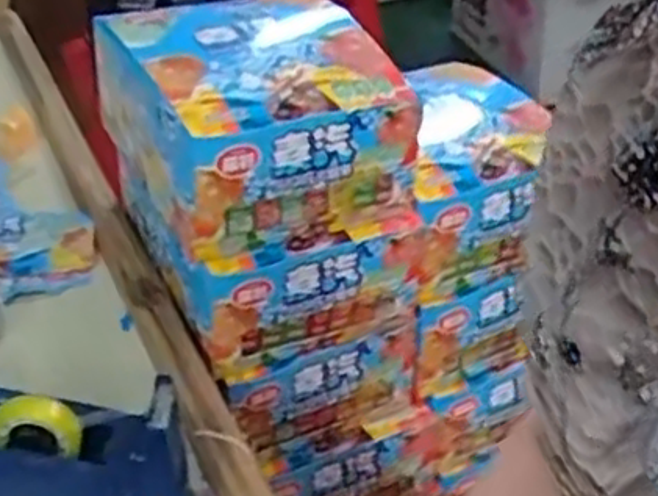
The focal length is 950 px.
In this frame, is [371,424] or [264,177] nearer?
[264,177]

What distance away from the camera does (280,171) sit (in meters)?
0.56

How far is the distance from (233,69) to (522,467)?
0.30 metres

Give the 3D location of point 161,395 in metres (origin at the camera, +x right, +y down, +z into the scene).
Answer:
(-0.082, 0.072, 0.462)

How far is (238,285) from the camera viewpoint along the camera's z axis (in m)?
0.58

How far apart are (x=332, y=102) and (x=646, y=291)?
0.34 metres

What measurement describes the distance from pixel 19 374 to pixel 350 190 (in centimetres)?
27.7

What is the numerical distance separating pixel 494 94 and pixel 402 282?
0.20 meters

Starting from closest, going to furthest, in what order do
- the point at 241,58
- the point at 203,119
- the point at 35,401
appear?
the point at 35,401
the point at 203,119
the point at 241,58

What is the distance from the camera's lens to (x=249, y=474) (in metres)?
0.52

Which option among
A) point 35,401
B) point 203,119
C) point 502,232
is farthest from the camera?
point 502,232

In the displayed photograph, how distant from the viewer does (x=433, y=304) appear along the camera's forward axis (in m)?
0.68

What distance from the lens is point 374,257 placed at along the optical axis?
62.2 cm

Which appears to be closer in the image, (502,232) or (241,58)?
(241,58)

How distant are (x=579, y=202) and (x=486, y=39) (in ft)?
6.30

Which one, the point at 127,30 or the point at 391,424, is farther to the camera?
the point at 391,424

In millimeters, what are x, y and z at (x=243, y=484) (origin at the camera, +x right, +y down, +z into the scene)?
(-47, 130, 522)

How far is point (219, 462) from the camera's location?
535mm

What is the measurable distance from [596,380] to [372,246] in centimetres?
35.4

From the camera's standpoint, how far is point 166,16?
2.138ft

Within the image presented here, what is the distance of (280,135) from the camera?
549mm

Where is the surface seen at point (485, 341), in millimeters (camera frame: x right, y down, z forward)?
(119, 72, 728)

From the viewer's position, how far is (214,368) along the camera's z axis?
617 millimetres
